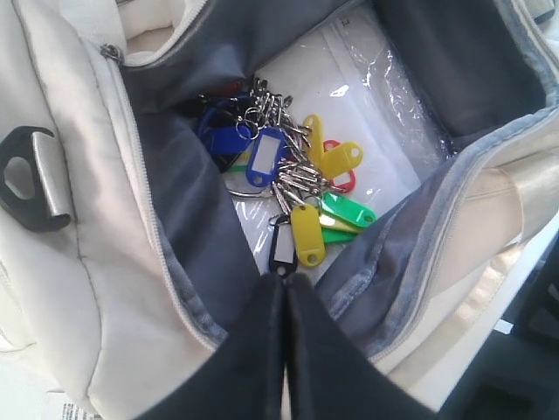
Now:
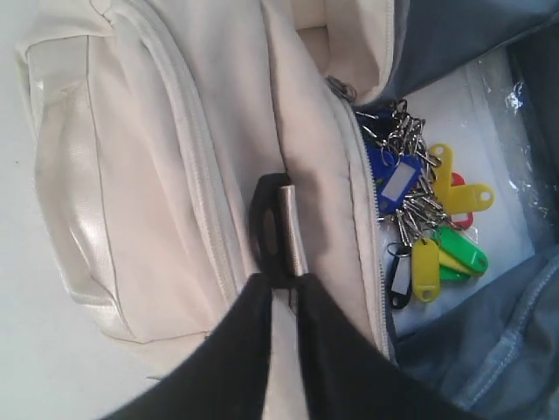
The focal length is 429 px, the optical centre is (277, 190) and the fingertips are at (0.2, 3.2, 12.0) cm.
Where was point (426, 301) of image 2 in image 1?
[313, 265]
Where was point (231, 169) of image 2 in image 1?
out of view
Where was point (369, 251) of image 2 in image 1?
[137, 187]
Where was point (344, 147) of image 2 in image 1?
[101, 96]
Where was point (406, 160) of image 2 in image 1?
[267, 132]
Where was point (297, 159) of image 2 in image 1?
[59, 115]
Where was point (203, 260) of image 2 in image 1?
out of view
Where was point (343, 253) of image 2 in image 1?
[111, 192]
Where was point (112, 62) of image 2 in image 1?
out of view
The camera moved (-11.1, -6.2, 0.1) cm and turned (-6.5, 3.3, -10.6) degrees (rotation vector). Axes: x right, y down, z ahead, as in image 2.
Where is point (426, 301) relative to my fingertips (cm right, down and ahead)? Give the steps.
Match in image 1: (313, 265)
Lens distortion: small
Corrected for the turn = (313, 265) rotated by (6.5, -3.3, 10.6) degrees = (278, 219)
Parallax in x = 278 − 426 = -148 px
Pixels from centre = 278 − 277 = 1 px
Depth = (focal length × move right − pixels from centre × move ahead) ÷ parallax = (429 × (-11.1) − 1 × 0.1) ÷ (-148) = (-4761.9 − 0.1) ÷ (-148) = -4762 ÷ (-148) = 32.2 cm
Right of the camera ≈ 11.1 cm
Down from the camera ≈ 8.2 cm
Offset = (right, down, depth) − fingertips = (11.1, 8.2, 32.2) − (0.2, 3.2, 12.0) = (10.9, 5.0, 20.2) cm
Between the fingers? no
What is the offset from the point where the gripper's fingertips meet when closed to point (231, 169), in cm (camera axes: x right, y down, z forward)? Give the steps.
Match in image 1: out of view, so can't triangulate
Depth by eye ≈ 17.1 cm
Right of the camera = (x − centre x) × depth ÷ focal length = (231 − 277) × 17.1 ÷ 429 = -1.8 cm
Down from the camera = (y − centre y) × depth ÷ focal length = (169 − 190) × 17.1 ÷ 429 = -0.8 cm
Offset = (right, down, depth) − fingertips = (-1.8, -0.8, 17.1) − (0.2, 3.2, 12.0) = (-2.0, -4.0, 5.1) cm
Between the fingers? no
